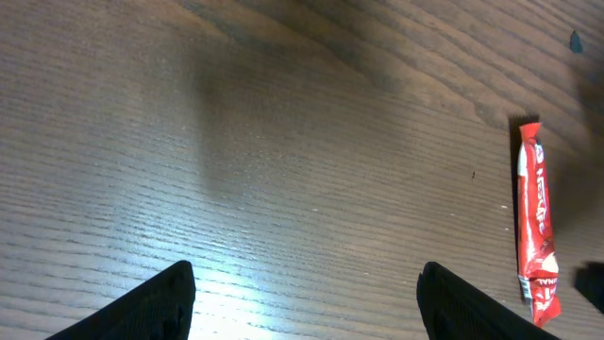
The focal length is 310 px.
In this wrist-cam shot, is the red packet at (538, 264) right of the fingers? Answer yes or no.
Answer: Yes.
how far ahead of the gripper tips is the red packet at (538, 264) along its axis
Answer in cm.
Answer: 10.8 cm.
